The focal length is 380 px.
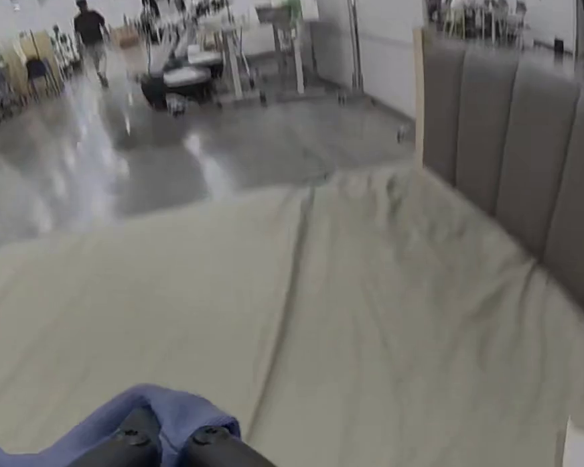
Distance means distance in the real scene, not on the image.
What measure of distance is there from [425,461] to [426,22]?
2.537m

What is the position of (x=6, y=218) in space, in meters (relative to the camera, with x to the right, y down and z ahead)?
(-1.912, -0.132, 2.073)

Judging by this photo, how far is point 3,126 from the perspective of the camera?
4.493 metres

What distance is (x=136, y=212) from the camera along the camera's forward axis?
1.993 meters

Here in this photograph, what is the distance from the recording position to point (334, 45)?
11.716 ft

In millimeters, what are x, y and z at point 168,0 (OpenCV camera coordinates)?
(-1038, -2315, 3177)

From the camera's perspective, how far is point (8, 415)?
0.434 meters

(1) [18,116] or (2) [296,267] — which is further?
(1) [18,116]

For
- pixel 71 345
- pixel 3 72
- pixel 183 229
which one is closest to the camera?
pixel 71 345

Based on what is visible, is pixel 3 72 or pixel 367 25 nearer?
pixel 367 25

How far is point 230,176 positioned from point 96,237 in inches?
57.14

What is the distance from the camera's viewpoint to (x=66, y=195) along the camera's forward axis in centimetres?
225.5

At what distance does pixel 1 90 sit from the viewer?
480.0cm

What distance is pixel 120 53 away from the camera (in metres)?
5.985

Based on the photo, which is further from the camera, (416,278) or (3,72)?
(3,72)

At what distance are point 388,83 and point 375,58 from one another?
0.250 meters

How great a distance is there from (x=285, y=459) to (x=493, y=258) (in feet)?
1.865

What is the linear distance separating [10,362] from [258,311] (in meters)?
0.468

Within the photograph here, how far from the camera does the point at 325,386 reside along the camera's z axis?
525 millimetres

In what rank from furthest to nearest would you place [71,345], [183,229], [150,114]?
[150,114] → [183,229] → [71,345]

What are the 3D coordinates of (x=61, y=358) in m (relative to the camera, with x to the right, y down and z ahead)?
(-0.386, 0.219, 0.546)

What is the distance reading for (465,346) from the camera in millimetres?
572

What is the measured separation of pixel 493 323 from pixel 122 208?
1.966 meters
